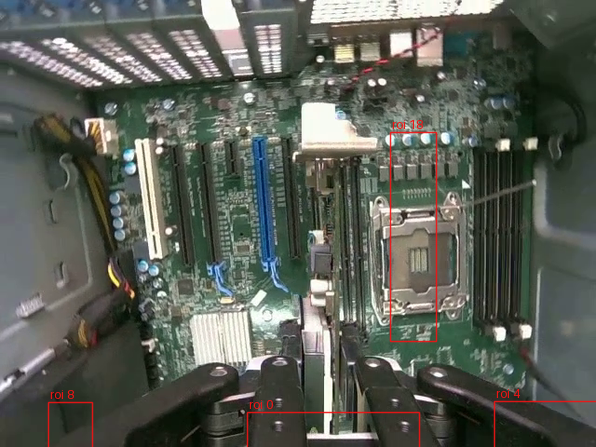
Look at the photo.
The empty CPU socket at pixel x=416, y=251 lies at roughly 28.2 cm from the camera.
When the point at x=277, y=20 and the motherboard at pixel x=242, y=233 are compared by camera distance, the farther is the motherboard at pixel x=242, y=233.
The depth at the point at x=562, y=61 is 24.3 cm.
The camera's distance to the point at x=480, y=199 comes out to 25.2 cm.
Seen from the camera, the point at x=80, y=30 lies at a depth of 16.0 cm.
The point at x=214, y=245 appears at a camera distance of 27.2 cm.
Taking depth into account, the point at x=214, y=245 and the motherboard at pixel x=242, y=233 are 2.3 cm apart.
